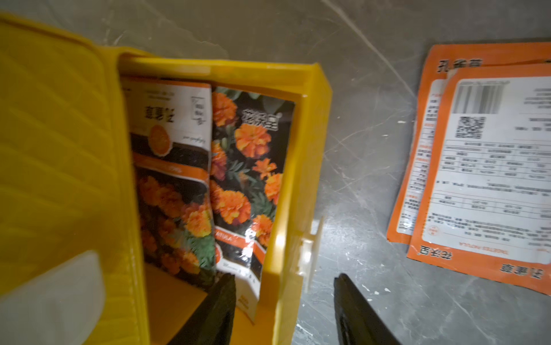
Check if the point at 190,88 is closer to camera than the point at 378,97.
yes
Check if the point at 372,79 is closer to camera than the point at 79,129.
no
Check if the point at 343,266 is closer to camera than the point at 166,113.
no
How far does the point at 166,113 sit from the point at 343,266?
24.1 cm
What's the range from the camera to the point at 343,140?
20.4 cm
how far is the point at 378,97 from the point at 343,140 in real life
4.9 cm
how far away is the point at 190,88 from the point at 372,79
16.0 cm
